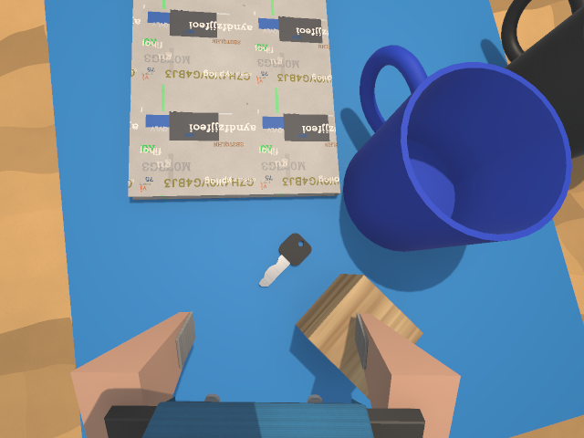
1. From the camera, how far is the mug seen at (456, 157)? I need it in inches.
about 8.9 inches
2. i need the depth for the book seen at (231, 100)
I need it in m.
about 0.219 meters
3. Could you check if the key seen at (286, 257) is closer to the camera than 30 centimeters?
yes
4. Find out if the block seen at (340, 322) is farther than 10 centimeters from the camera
yes
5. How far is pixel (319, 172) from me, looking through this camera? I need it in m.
about 0.219 meters
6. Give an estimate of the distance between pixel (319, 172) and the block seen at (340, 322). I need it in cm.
about 10.1 centimeters
